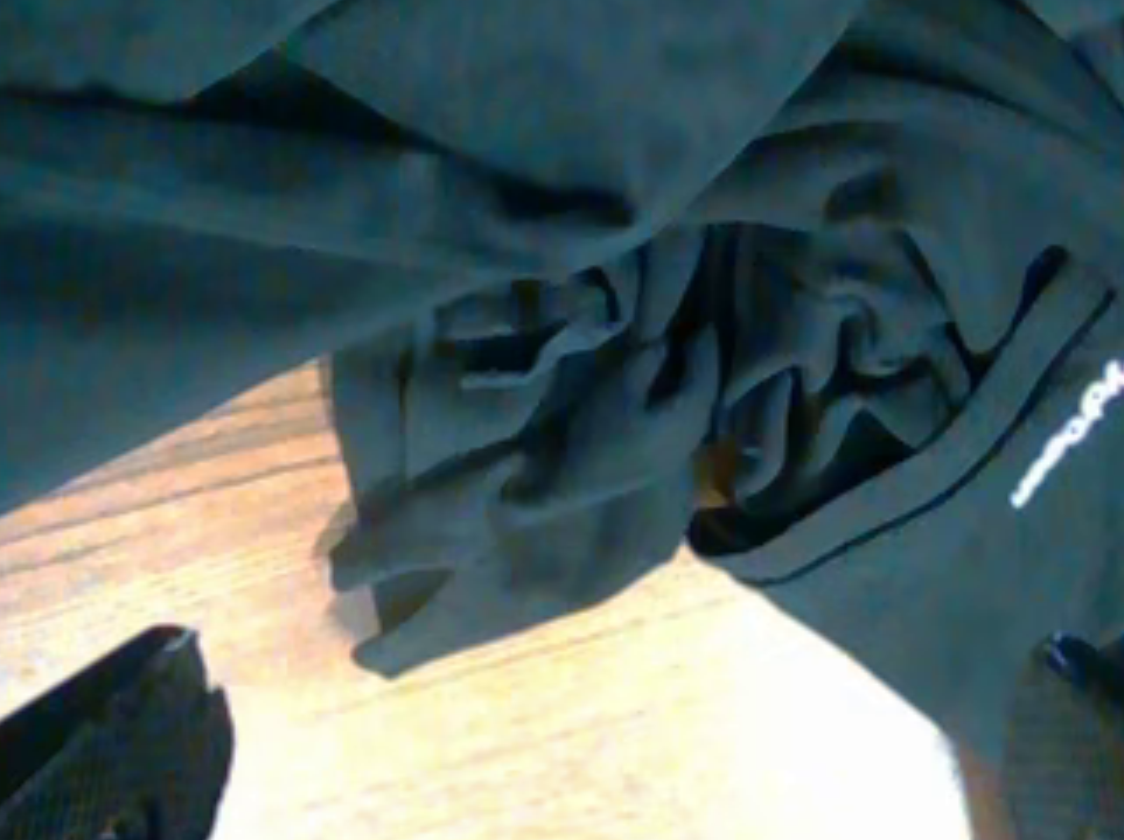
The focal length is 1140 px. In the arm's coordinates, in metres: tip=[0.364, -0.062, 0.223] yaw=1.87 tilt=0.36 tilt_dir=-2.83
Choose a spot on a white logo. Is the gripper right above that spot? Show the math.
White logo: at (1087, 421)
Where the gripper would land: (619, 356)
Gap right in the picture ≈ 0.118 m
Gap up in the picture ≈ -0.013 m
Picture right, in the arm's axes = (cos(yaw), sin(yaw)) = (cos(1.87), sin(1.87)) = (-0.295, 0.956)
Picture up, in the arm's axes = (-sin(yaw), cos(yaw)) = (-0.956, -0.295)
Move = gap right × picture right + gap up × picture up = 0.118 × (-0.295, 0.956) + (-0.013) × (-0.956, -0.295) = (-0.022, 0.117) m
Target = tip + move = (0.364, -0.062) + (-0.022, 0.117) = (0.342, 0.055) m
Distance to move = √((-0.022)² + 0.117²) = 0.119 m
Lined up (within 0.02 m)? 0.119 ≥ 0.02, so no
